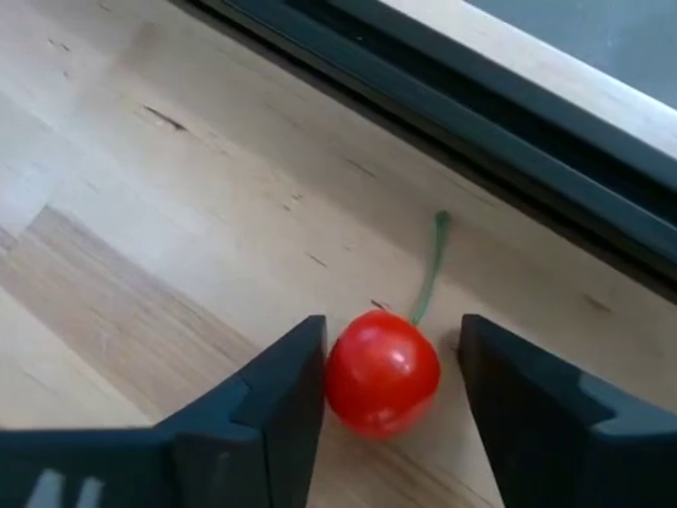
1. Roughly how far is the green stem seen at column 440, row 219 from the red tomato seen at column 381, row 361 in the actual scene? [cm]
Approximately 4.3 centimetres
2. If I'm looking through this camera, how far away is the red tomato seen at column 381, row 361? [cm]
Approximately 9.3 centimetres
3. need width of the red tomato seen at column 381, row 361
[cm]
Approximately 2.4 centimetres
